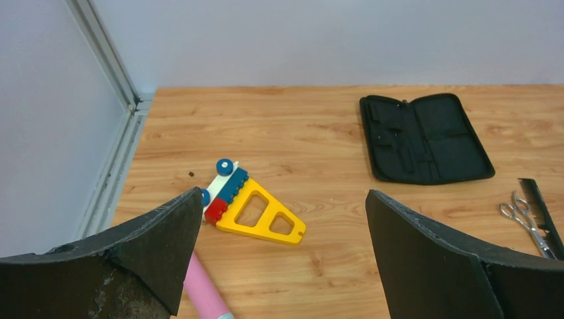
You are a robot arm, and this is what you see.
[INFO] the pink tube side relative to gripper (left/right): Left.
